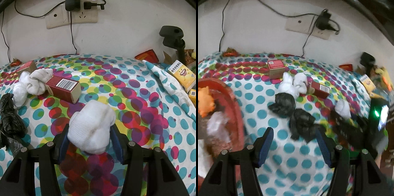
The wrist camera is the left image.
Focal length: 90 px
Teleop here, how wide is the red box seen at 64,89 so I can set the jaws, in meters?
0.037 meters
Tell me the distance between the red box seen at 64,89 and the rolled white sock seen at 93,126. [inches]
3.3 inches
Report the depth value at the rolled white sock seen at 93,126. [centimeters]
8.4 centimeters
